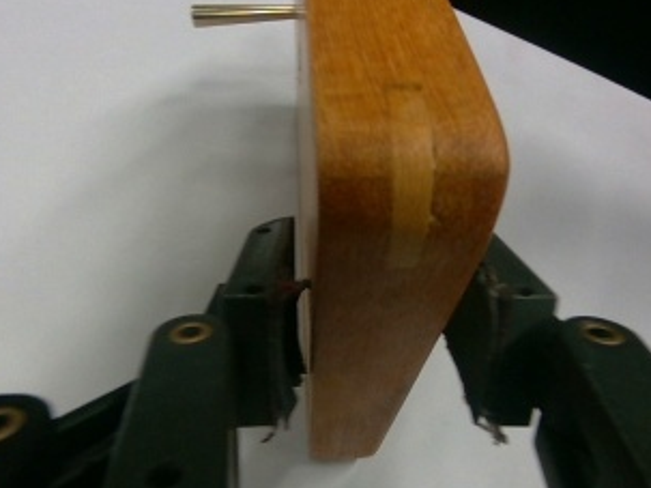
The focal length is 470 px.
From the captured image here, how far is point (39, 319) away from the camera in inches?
5.92

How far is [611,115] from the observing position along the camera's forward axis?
0.301 meters

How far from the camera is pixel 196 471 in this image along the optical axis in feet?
0.157

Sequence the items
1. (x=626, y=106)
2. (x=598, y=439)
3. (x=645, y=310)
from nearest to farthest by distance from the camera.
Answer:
(x=598, y=439) < (x=645, y=310) < (x=626, y=106)

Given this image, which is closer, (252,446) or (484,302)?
(484,302)

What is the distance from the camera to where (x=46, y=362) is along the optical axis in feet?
0.469

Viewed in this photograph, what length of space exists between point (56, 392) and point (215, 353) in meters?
0.102

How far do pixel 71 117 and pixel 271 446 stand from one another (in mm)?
165

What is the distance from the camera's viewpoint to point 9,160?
0.185m

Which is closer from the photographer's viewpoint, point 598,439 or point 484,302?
point 598,439

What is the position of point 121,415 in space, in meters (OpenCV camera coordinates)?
(-0.030, 0.025, 0.068)

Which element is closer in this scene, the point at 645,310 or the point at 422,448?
the point at 422,448

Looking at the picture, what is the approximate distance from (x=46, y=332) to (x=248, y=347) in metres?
0.106

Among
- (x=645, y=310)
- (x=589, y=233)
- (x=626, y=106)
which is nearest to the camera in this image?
(x=645, y=310)

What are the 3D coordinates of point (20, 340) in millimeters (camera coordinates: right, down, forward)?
(-96, 30, 145)

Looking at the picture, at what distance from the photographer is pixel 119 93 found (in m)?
0.222

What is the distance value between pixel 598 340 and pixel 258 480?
4.15 inches

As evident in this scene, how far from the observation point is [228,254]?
0.180 m

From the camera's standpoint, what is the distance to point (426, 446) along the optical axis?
151 millimetres

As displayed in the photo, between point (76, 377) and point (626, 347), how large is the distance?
5.67 inches

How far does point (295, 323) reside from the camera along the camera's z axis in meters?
0.082

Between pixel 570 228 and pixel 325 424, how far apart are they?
0.558ft

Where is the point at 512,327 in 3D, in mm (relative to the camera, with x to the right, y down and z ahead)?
(30, 13, 74)
